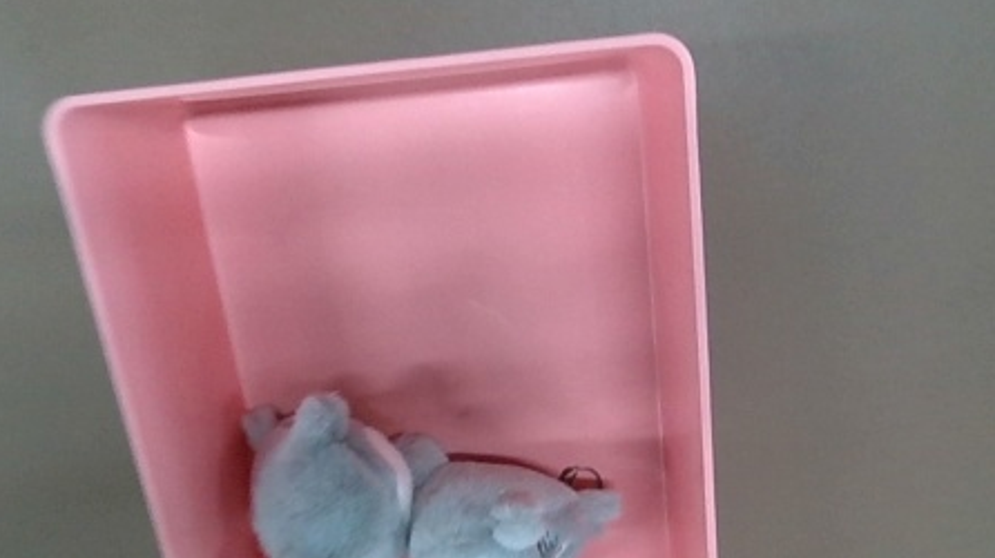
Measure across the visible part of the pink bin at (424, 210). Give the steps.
Real size ~ 24.3 cm
Opposite edges: (131, 446), (708, 385)
Size in the image = sqrt((708 - 131)**2 + (446 - 385)**2) = 580 px
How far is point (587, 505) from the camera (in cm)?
43.4
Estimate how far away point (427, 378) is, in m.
0.45
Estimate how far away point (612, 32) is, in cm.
39.8
